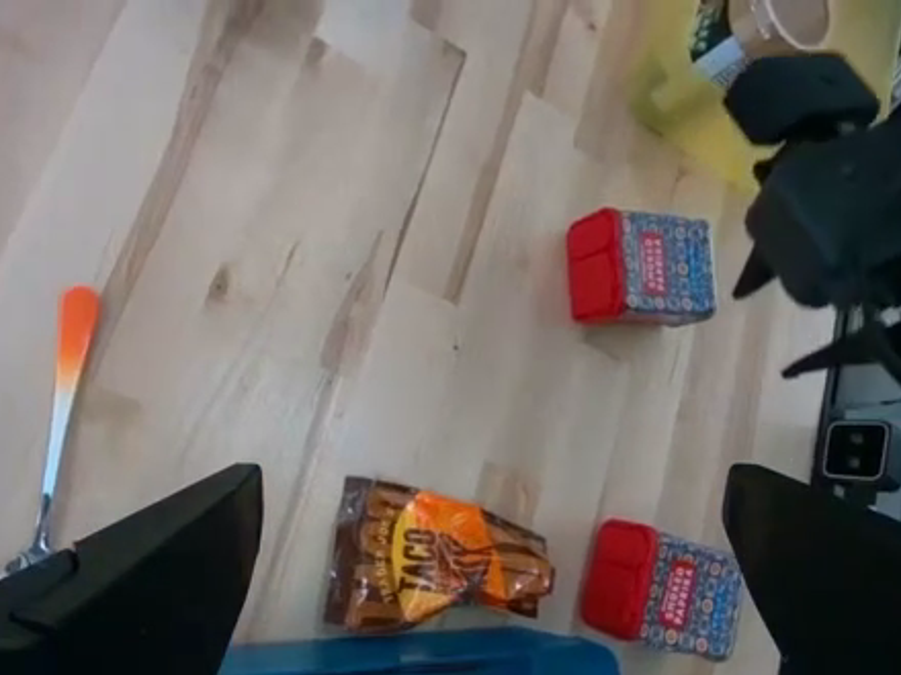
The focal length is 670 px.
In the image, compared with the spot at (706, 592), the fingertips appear higher.
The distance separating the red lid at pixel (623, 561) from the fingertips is 30.8 centimeters.
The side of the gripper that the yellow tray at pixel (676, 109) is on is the right.
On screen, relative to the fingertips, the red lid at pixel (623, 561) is lower.
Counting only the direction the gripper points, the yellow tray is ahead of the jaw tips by 37.8 centimeters.
